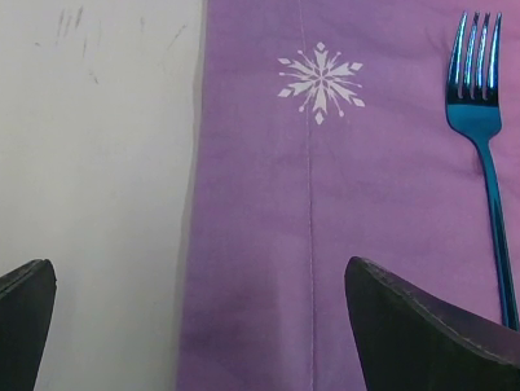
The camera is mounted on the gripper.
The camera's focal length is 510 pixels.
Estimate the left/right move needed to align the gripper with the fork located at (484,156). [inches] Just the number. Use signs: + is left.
-4.9
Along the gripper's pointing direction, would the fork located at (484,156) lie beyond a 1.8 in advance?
yes
